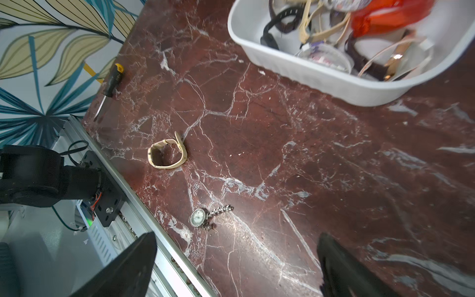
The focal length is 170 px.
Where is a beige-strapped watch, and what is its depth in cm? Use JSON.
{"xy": [154, 150], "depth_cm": 31.3}
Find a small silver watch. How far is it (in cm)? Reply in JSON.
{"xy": [200, 215], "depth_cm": 25.4}
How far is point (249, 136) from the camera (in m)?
0.26
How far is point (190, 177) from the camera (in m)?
0.29
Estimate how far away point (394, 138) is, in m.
0.18
